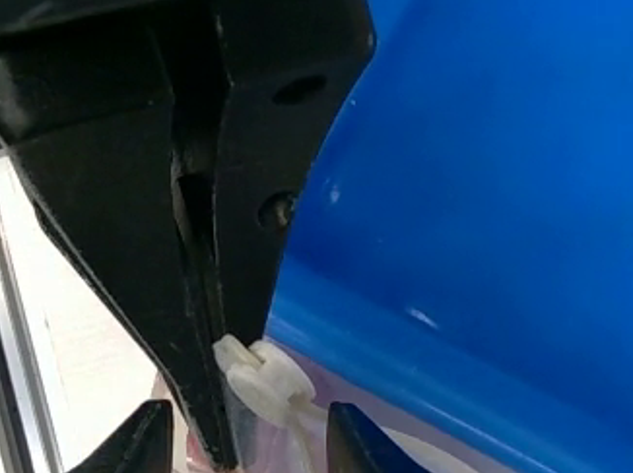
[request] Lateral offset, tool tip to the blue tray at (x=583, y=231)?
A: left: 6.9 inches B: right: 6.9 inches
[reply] B
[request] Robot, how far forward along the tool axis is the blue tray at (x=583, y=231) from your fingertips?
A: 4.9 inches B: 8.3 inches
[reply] B
